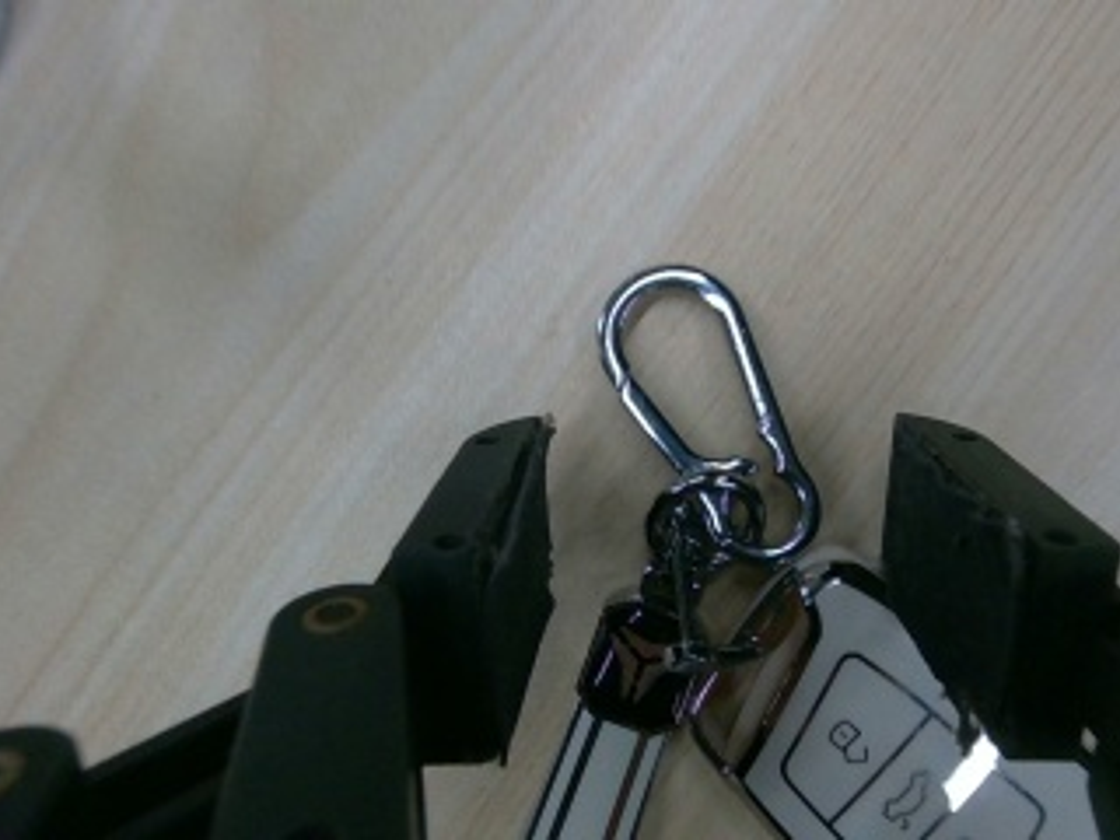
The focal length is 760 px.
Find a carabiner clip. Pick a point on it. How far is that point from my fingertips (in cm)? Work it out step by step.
Where the fingertips would meet: at (723, 471), depth ≈ 11.4 cm
Carabiner clip: at (677, 278), depth ≈ 11.4 cm
Ahead = object depth - fingertip depth = 11.4 - 11.4 = 0.0 cm
Right of the fingertips ≈ -0.7 cm
Down from the fingertips ≈ -2.9 cm
Straight-line distance = √(ahead² + right² + down²) = √(0.0² + (-0.7)² + (-2.9)²) = 3.0 cm
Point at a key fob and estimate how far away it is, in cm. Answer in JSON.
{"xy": [824, 726], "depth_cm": 10.2}
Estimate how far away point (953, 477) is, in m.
0.078
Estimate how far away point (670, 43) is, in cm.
11.5
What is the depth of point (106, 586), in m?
0.121
